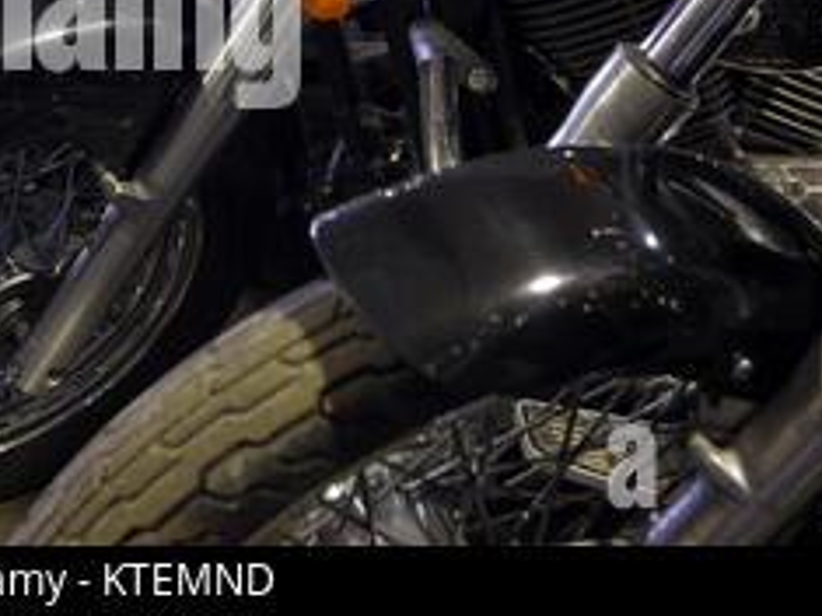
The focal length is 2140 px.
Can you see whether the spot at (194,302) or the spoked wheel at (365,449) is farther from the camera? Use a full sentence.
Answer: Seen from the camera, of the spot at (194,302) and the spoked wheel at (365,449) the further one is the spot at (194,302).
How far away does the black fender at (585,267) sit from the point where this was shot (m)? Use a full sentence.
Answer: The range from the camera to the black fender at (585,267) is 1.56 m.
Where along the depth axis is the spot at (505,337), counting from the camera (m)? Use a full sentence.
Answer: The range from the camera to the spot at (505,337) is 1.54 m.
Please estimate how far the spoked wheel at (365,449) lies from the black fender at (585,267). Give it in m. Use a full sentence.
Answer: In the real scene, the spoked wheel at (365,449) and the black fender at (585,267) are separated by 0.21 m, point to point.
